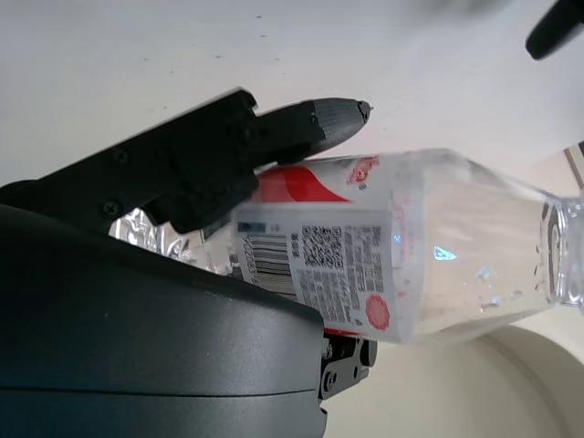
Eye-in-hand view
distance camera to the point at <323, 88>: 0.27 m
